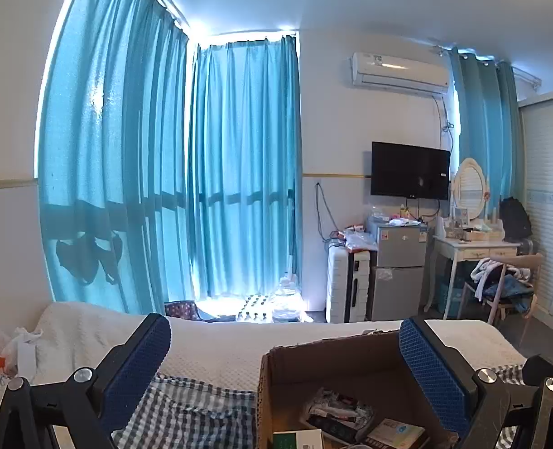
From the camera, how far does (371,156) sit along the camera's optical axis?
2.134 m

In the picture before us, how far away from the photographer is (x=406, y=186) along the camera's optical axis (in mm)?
2089

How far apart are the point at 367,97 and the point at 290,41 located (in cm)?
85.0

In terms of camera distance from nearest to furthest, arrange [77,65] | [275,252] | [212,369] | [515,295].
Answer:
1. [212,369]
2. [77,65]
3. [515,295]
4. [275,252]

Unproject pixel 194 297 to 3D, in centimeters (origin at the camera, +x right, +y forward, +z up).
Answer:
(-73.0, 235.6, -64.6)

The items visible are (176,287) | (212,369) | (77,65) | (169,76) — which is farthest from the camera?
(176,287)

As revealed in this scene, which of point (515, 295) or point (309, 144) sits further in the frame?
point (309, 144)

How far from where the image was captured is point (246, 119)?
7.371 feet

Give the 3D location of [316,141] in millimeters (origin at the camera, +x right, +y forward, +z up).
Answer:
(318, 2173, 670)

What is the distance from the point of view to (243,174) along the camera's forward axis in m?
2.320

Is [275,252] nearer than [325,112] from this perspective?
No

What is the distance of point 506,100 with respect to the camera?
1834 millimetres

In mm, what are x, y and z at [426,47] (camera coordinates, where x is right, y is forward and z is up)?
(1372, 1928, 1669)

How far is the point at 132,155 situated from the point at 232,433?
140.2 cm

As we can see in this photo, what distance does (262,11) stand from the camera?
1.737 m

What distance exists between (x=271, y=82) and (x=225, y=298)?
6.371 ft

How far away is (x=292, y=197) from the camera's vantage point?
2.303 m

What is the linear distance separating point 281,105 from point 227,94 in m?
0.487

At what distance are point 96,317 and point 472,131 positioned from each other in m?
2.882

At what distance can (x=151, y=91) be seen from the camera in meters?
1.507

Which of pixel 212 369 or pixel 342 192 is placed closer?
pixel 212 369

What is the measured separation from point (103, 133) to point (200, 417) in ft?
3.970

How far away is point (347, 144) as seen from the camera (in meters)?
2.146
